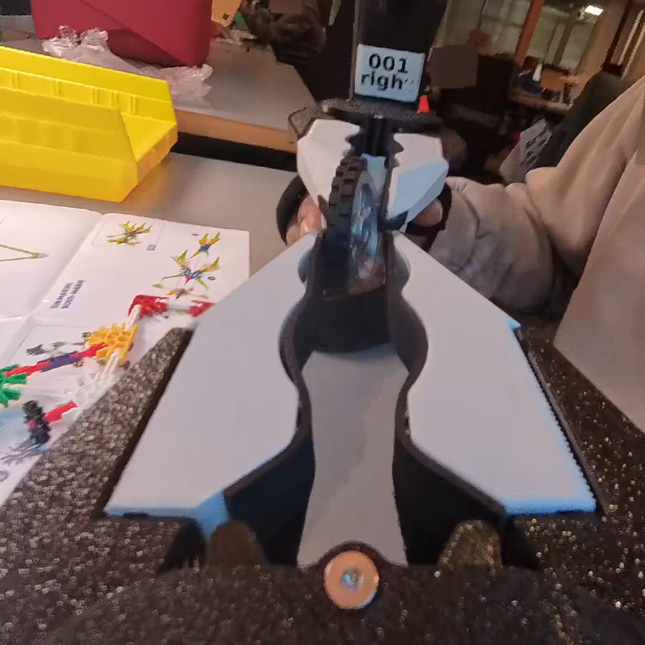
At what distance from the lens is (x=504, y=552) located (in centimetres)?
6.4

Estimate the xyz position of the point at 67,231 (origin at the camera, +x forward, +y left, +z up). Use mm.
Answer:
(442, 229, 87)

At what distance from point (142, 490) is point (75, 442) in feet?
0.051

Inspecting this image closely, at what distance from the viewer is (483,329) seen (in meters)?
0.094

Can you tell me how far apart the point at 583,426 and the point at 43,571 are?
0.077 meters

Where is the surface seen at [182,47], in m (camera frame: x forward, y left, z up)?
(0.962, 0.289, 0.583)

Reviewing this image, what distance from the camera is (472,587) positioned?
53 millimetres

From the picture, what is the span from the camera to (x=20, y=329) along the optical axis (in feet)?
1.063

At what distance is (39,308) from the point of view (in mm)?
345

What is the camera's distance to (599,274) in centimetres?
27.8

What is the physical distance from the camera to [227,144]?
30.32 inches

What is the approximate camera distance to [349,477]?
26.8 cm

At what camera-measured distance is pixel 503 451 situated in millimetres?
71

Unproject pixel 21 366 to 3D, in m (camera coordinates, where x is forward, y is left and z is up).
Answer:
(0.298, 0.177, -0.024)
